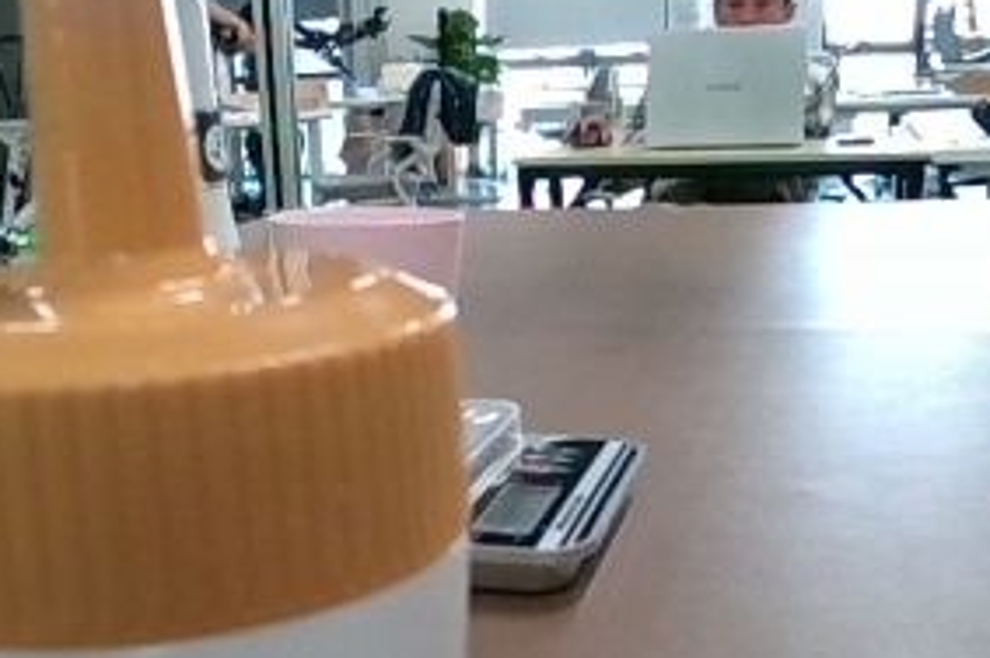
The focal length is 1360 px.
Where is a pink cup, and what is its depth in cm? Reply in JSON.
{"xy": [414, 239], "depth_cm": 50.3}
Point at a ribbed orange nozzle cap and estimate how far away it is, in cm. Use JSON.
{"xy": [127, 439], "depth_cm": 8.6}
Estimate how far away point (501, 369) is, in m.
0.82
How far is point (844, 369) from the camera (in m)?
0.79
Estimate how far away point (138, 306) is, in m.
0.09
